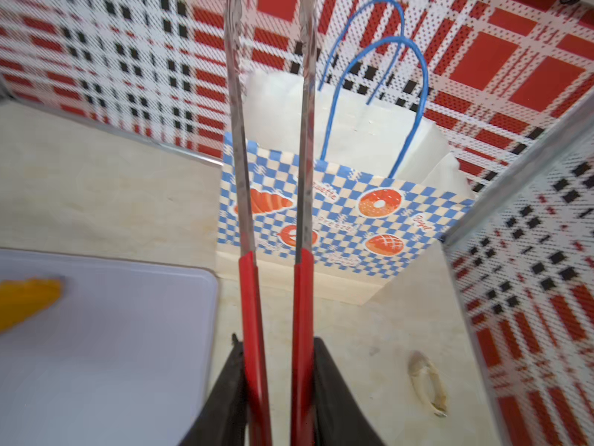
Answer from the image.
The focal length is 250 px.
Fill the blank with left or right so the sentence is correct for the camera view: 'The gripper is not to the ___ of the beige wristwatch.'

right

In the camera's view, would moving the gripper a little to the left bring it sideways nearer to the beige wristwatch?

no

